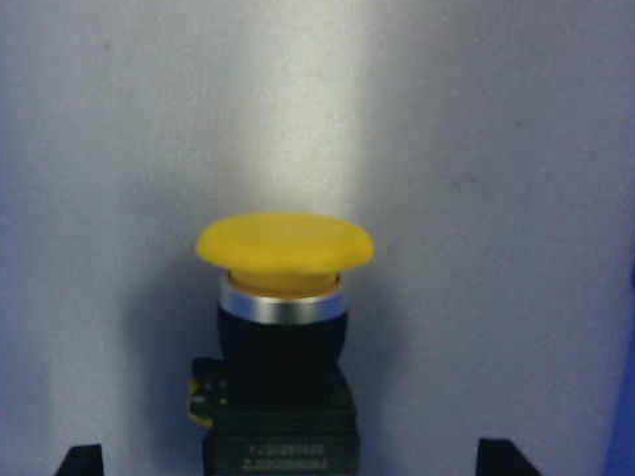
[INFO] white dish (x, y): not in view
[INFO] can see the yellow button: Y
